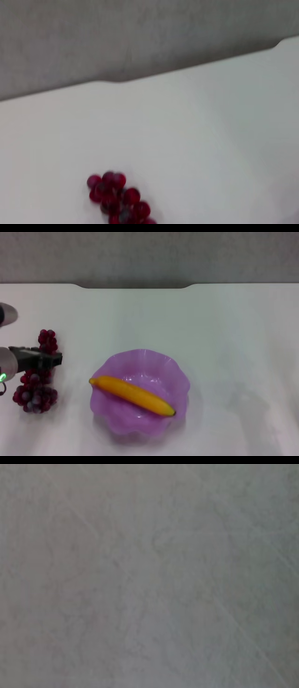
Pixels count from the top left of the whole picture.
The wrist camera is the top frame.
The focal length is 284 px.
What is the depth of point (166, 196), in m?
0.32
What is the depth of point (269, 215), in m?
0.30
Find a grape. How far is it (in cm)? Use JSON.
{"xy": [117, 195], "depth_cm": 30.8}
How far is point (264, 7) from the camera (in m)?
0.50
